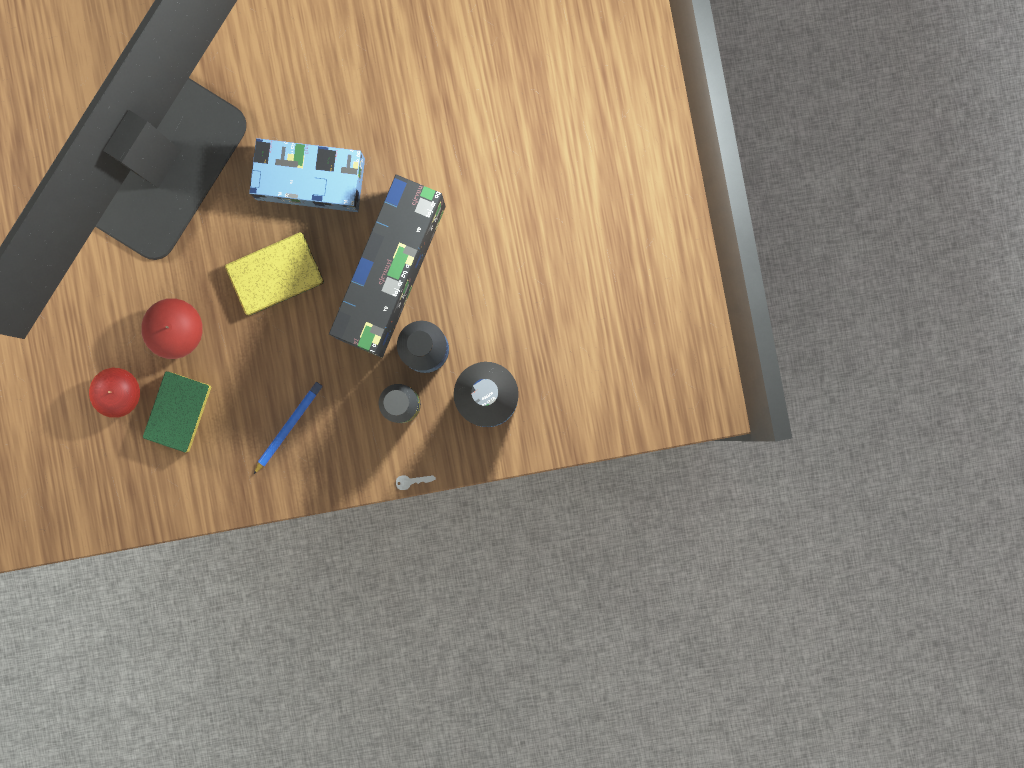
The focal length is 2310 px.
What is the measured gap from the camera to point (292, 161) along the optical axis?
281.7 centimetres

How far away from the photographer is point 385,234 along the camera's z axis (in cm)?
273.5

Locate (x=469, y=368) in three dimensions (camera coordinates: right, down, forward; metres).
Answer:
(-0.050, -0.018, 2.700)

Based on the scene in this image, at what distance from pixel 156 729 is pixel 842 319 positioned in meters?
1.252

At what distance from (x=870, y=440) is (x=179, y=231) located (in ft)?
4.125

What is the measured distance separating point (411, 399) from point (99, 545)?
449mm

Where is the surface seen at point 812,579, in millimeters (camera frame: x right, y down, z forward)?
(471, 306, 3622)

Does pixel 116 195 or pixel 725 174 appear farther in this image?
pixel 116 195

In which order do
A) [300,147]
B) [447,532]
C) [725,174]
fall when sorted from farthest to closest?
[447,532]
[300,147]
[725,174]

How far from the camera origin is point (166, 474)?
2889 millimetres

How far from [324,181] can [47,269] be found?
35.2cm

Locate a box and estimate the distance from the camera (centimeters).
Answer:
[388, 266], 273.4 centimeters

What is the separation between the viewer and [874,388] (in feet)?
11.905

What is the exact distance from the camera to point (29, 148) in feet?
9.511

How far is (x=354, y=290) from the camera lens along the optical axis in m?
2.733

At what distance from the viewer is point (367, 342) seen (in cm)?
273.2

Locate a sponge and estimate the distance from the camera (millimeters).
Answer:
(274, 274), 2869 millimeters

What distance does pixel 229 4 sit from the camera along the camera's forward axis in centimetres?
279.3

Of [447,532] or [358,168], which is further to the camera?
[447,532]
